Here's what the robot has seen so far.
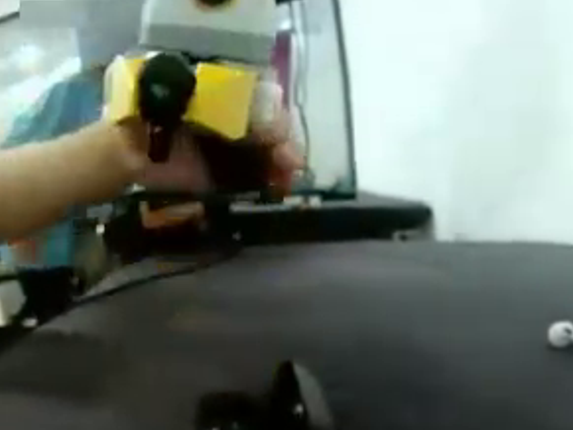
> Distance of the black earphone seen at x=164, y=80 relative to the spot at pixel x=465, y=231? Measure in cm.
~107.8 centimeters.
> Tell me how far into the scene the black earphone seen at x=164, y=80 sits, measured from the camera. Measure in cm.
~10.8 centimeters.
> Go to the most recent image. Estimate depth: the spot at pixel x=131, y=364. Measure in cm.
~22.4 centimeters.
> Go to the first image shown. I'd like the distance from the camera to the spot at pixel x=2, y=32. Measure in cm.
~221.7 centimeters.
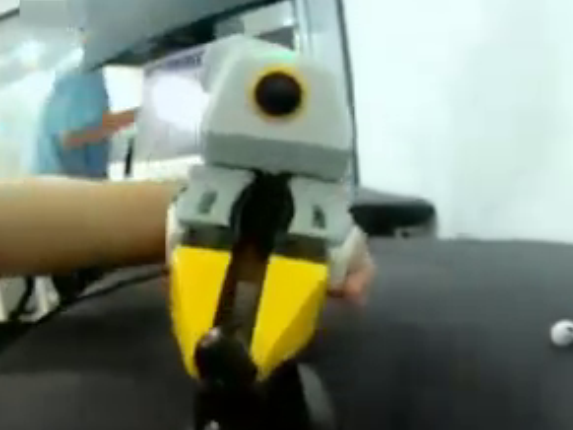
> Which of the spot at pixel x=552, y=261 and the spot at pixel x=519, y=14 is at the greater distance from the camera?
The spot at pixel x=519, y=14.
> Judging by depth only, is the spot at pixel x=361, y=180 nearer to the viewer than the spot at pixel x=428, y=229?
Nope.
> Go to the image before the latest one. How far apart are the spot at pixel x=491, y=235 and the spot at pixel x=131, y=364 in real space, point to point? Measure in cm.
~89.8 centimeters.
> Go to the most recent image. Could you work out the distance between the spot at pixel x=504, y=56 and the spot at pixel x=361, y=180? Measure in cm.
~159.6 centimeters.
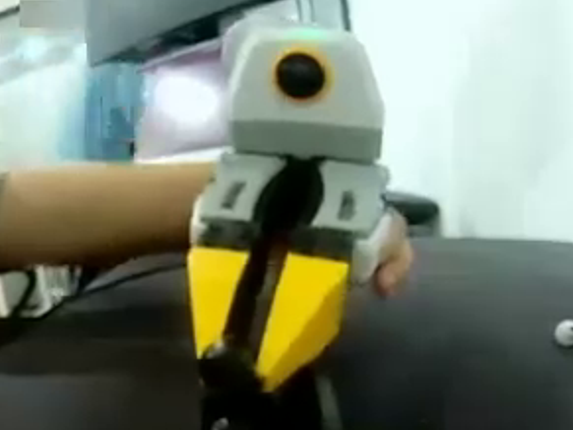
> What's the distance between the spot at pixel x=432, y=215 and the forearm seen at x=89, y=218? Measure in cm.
~115.9 centimeters.
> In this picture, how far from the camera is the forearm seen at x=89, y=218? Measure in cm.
~28.3 centimeters.
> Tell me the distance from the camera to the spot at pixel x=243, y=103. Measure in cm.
~19.4 centimeters.
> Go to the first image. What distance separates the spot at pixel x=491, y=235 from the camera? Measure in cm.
~90.7 centimeters.
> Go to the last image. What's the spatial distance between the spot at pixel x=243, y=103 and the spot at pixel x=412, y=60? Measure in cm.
~138.0 centimeters.
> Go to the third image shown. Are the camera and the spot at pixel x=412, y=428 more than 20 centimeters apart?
Nope.
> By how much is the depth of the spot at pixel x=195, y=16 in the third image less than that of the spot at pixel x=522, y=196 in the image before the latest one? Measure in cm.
10.6 centimeters.
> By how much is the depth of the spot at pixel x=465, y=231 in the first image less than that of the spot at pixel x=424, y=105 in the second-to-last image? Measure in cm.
25.0 centimeters.
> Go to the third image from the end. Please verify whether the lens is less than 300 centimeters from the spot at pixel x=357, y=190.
Yep.
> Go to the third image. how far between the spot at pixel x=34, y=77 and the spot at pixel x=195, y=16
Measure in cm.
~225.4 centimeters.
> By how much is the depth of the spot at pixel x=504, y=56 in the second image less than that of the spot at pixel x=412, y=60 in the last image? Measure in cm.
62.3 centimeters.
